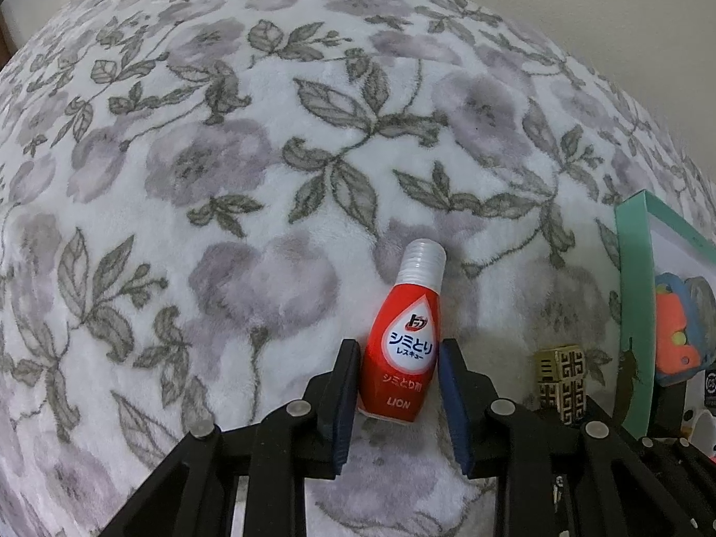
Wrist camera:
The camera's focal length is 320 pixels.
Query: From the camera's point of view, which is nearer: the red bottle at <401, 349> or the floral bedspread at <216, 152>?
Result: red bottle
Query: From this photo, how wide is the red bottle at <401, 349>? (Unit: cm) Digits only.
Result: 2.5
